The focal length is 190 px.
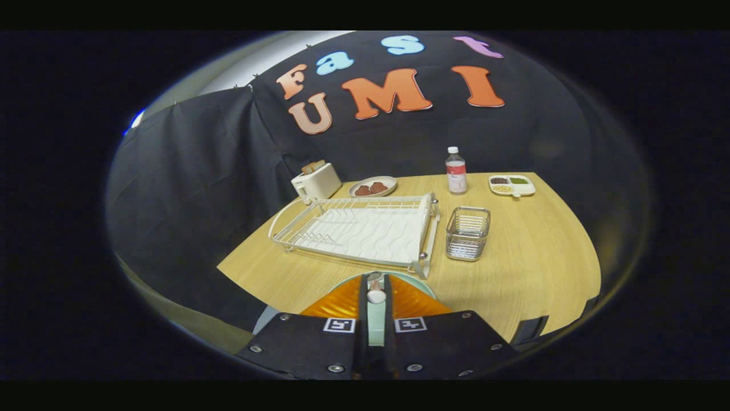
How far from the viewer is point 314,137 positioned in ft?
3.334

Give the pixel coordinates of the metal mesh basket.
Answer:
(467, 233)

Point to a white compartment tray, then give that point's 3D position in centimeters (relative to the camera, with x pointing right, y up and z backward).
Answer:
(511,184), at (45.4, 10.7, -47.1)

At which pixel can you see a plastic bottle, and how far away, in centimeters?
(455,172), 48.9 centimeters

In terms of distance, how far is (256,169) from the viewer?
3.391 feet

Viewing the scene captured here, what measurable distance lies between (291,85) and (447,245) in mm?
1231

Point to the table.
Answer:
[530,257]

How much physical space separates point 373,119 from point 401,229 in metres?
0.657

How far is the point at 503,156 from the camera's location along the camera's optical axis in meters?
0.603

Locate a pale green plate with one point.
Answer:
[415, 282]

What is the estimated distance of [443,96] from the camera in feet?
1.956

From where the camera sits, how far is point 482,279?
0.899ft

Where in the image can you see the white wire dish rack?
(356, 229)

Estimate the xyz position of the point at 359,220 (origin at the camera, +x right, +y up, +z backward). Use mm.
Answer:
(-35, -27, -570)

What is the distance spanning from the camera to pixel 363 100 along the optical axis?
2.453 ft

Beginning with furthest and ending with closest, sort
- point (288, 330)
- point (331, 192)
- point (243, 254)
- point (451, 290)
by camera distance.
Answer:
point (331, 192) → point (243, 254) → point (451, 290) → point (288, 330)

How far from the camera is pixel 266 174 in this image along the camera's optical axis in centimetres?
108.3

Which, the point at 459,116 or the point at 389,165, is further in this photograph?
the point at 389,165

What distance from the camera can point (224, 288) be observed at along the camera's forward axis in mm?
821

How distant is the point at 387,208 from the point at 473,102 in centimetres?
62.7

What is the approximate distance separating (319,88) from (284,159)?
0.594m

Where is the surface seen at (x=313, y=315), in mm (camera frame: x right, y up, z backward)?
(-30, -62, -81)

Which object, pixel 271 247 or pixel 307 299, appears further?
pixel 271 247
